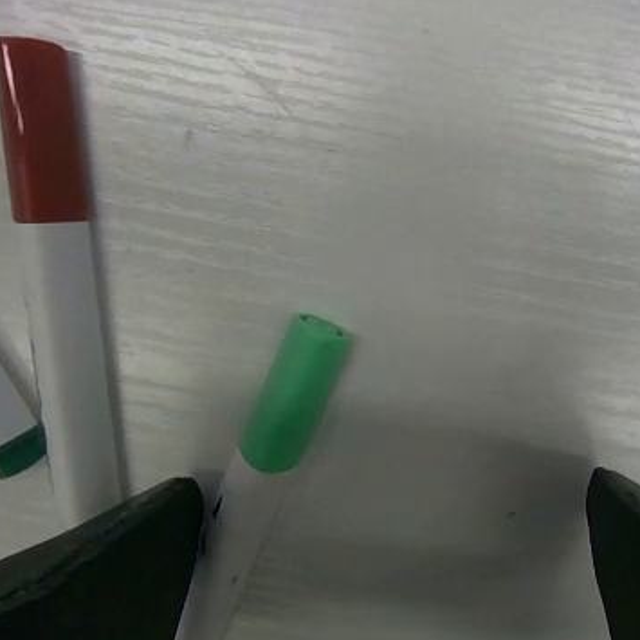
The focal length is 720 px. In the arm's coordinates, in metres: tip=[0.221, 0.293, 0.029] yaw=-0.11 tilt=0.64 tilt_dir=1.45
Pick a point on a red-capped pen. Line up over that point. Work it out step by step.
Red-capped pen: at (38, 130)
Going straight down, the gripper lands at: (393, 490)
Gap right in the picture ≈ -0.060 m
Gap up in the picture ≈ 0.071 m
Picture right, in the arm's axes = (cos(yaw), sin(yaw)) = (cos(-0.11), sin(-0.11)) = (0.994, -0.110)
Picture up, in the arm's axes = (-sin(yaw), cos(yaw)) = (0.110, 0.994)
Move = gap right · picture right + gap up · picture up = -0.060 · (0.994, -0.110) + 0.071 · (0.110, 0.994) = (-0.052, 0.077) m
New position = tip + move = (0.221, 0.293) + (-0.052, 0.077) = (0.169, 0.370) m
Length of the move = √((-0.052)² + 0.077²) = 0.093 m
Already lined up (within 0.02 m)? 0.093 ≥ 0.02, so no
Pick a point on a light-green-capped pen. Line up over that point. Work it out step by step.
Light-green-capped pen: at (291, 397)
Going straight down, the gripper lands at: (393, 490)
Gap right in the picture ≈ -0.020 m
Gap up in the picture ≈ 0.022 m
Picture right, in the arm's axes = (cos(yaw), sin(yaw)) = (cos(-0.11), sin(-0.11)) = (0.994, -0.110)
Picture up, in the arm's axes = (-sin(yaw), cos(yaw)) = (0.110, 0.994)
Move = gap right · picture right + gap up · picture up = -0.020 · (0.994, -0.110) + 0.022 · (0.110, 0.994) = (-0.017, 0.024) m
New position = tip + move = (0.221, 0.293) + (-0.017, 0.024) = (0.204, 0.317) m
Length of the move = √((-0.017)² + 0.024²) = 0.029 m
Already lined up (within 0.02 m)? 0.029 ≥ 0.02, so no
